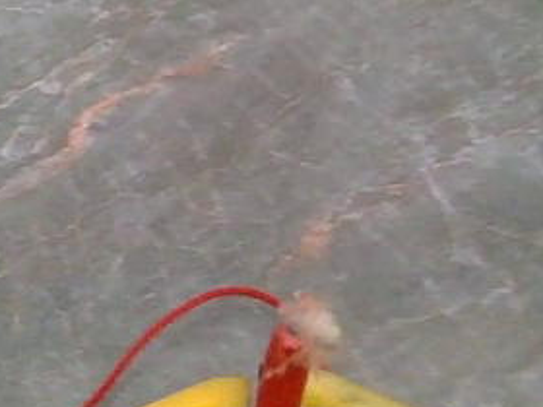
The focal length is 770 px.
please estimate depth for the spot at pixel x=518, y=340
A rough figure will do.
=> 32 cm
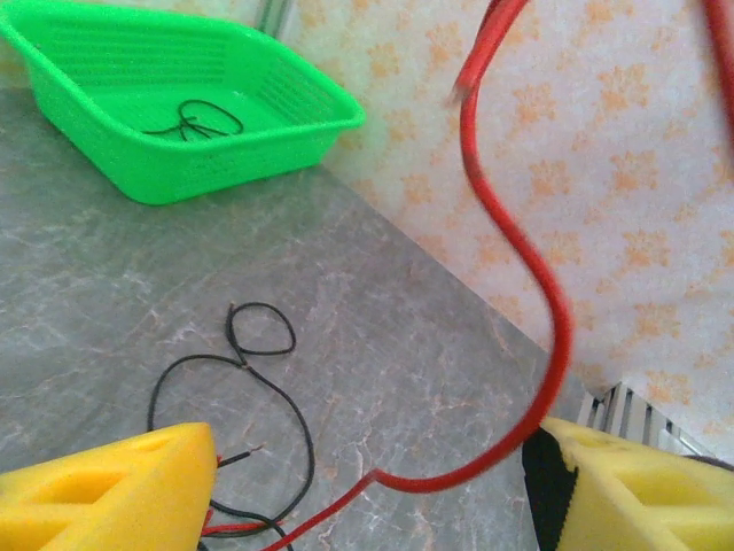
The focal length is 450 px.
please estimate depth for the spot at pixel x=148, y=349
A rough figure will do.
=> 35 cm
